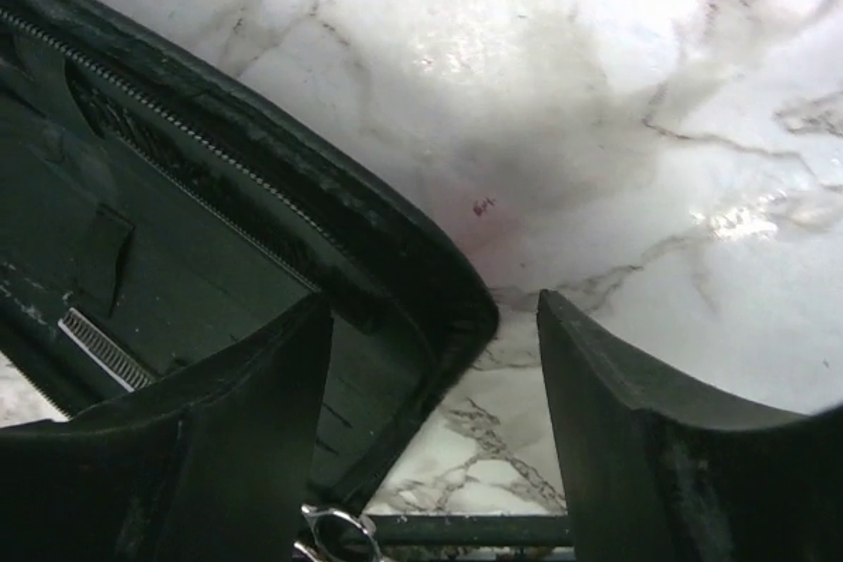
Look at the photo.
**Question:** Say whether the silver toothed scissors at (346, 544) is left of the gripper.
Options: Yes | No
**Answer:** Yes

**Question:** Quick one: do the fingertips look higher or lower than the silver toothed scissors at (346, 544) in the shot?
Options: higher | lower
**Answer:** higher

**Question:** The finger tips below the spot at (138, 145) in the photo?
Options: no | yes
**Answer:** yes

